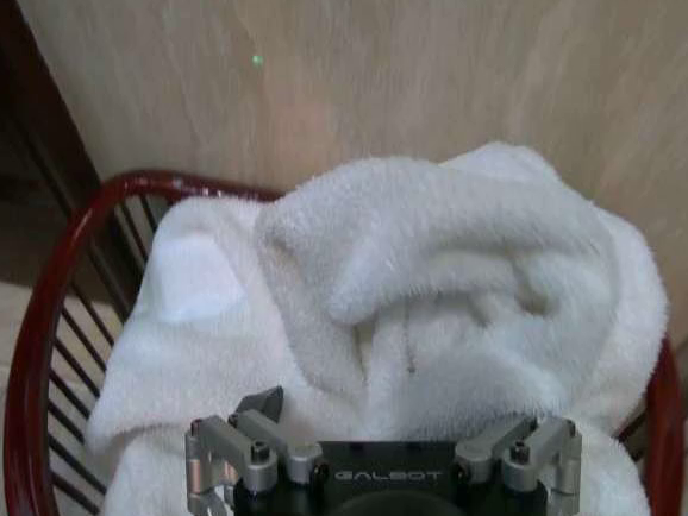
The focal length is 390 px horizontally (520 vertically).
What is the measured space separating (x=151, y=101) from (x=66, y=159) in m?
0.096

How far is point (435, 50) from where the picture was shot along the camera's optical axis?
212 millimetres

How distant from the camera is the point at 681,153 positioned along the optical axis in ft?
0.691

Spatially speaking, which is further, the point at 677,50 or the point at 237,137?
the point at 237,137

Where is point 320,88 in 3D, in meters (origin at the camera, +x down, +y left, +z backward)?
(-0.078, 0.014, -0.240)

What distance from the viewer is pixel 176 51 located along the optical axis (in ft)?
0.807

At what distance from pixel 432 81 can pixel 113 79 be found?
213 millimetres

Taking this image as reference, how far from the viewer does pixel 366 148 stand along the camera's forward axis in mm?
257

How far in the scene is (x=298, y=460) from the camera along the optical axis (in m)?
0.126

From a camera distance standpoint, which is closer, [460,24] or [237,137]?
[460,24]

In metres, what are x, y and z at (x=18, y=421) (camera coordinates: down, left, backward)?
(0.066, 0.174, -0.208)

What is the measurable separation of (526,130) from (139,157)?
276 millimetres

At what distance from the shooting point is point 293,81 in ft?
0.791

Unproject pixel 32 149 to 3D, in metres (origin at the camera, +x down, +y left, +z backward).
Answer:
(-0.060, 0.230, -0.292)

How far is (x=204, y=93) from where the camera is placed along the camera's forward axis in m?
0.259

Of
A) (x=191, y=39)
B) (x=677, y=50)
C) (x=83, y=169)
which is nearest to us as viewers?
(x=677, y=50)

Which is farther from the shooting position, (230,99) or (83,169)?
(83,169)

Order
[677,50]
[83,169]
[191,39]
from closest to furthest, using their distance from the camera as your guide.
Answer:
[677,50] < [191,39] < [83,169]

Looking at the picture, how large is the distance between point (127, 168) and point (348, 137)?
184 mm

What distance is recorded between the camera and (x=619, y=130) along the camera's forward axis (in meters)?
0.212

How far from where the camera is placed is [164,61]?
0.251m

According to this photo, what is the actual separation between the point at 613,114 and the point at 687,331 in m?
0.153

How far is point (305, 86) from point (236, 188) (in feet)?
0.292
